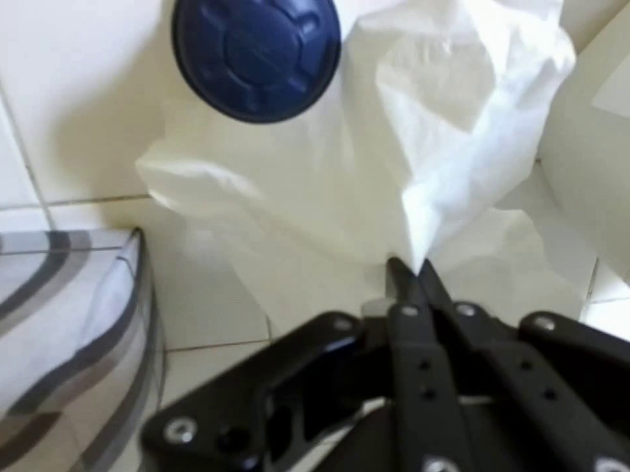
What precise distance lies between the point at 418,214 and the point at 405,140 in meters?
0.023

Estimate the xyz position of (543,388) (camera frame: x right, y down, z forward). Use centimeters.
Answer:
(4.3, 2.9, 9.0)

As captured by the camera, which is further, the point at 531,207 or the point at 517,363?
the point at 531,207

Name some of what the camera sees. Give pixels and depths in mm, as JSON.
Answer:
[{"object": "white paper towel", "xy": [453, 118], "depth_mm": 146}, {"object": "blue-topped brush", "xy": [257, 56], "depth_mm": 162}]

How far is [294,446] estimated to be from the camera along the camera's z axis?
0.105 meters

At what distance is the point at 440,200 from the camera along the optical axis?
15.3cm

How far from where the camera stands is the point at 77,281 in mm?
227

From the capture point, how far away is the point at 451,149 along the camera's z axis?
14.7cm

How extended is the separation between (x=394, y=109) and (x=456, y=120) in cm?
1.9

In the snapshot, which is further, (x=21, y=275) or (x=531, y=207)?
(x=531, y=207)

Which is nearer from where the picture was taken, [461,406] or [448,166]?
[461,406]

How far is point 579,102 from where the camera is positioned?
0.224 m

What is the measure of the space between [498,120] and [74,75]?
0.198 m

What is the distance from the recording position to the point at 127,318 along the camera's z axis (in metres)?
0.236

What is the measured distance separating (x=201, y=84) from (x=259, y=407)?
0.118 meters

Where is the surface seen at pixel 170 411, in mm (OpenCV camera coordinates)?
(-27, 33, 91)

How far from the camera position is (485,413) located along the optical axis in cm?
9.2

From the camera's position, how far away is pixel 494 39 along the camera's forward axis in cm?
14.2
